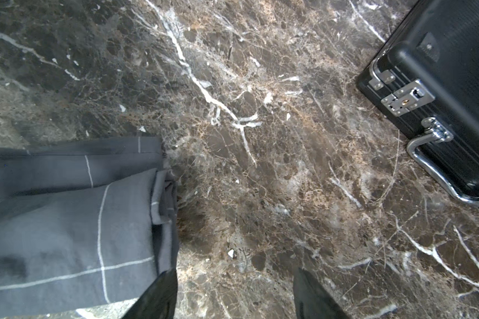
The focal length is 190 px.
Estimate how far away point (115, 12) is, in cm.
20.6
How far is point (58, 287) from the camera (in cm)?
13.2
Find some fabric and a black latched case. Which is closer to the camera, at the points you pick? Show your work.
Fabric: at (73, 241), depth: about 13.3 cm
Black latched case: at (433, 76), depth: about 18.7 cm
Comparison: 13.3 < 18.7
Closer to the camera: fabric
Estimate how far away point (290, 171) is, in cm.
21.3
